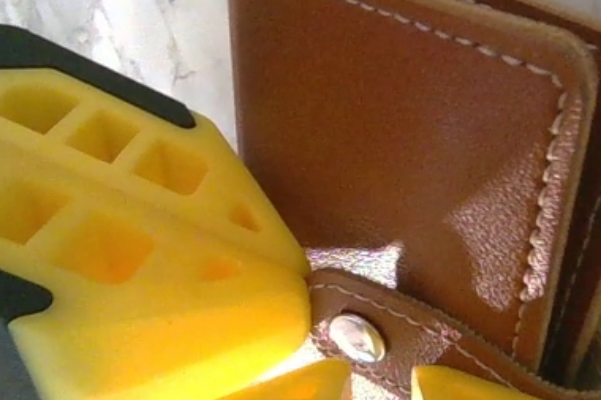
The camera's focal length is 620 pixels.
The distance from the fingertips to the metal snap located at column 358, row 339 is 0.9 cm.
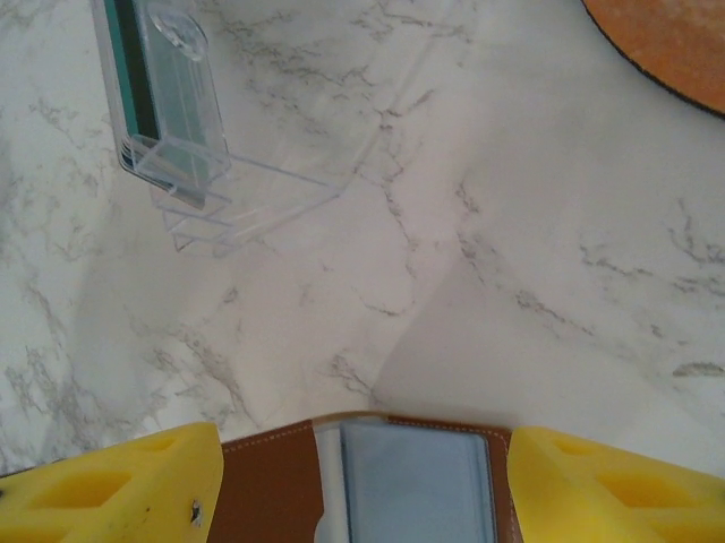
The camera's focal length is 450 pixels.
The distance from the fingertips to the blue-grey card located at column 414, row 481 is 11.5 cm.
